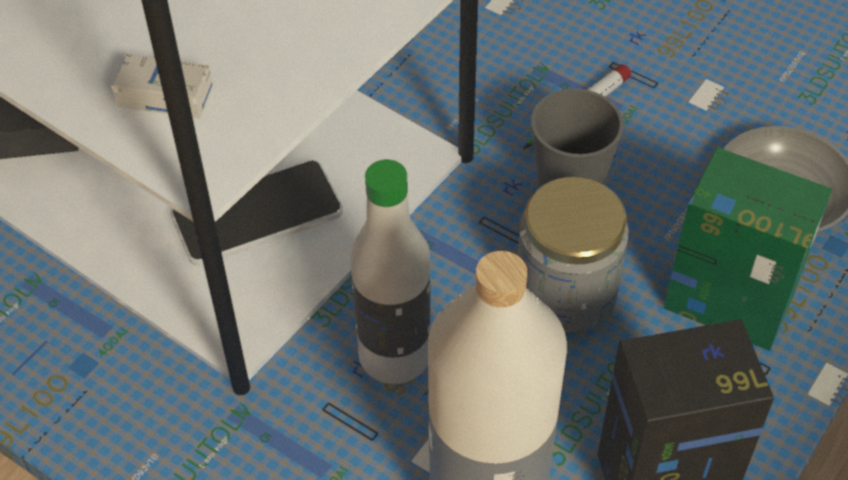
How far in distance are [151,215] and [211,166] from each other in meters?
0.263

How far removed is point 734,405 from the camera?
0.918m

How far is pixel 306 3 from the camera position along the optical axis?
107.7 centimetres

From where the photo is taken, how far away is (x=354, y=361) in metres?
1.137

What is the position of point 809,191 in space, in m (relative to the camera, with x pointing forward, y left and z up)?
(1.055, -0.297, 0.037)

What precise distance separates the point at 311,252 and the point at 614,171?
289 millimetres

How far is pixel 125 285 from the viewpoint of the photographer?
3.860 feet

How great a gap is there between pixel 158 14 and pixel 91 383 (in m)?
0.442

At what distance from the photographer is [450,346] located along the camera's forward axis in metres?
0.846

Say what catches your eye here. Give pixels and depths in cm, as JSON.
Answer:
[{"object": "bottle", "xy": [494, 379], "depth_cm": 83.7}, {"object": "box", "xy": [744, 245], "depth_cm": 105.5}]

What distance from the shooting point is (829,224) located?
1182 mm

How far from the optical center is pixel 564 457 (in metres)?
1.081

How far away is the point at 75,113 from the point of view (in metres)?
1.009

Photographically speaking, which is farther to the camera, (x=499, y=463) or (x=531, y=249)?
(x=531, y=249)

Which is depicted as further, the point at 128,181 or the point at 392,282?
the point at 128,181

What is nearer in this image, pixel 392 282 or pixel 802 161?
pixel 392 282

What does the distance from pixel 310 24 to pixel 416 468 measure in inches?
14.04

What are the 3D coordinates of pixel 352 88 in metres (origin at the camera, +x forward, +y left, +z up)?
(1.024, 0.053, 0.113)
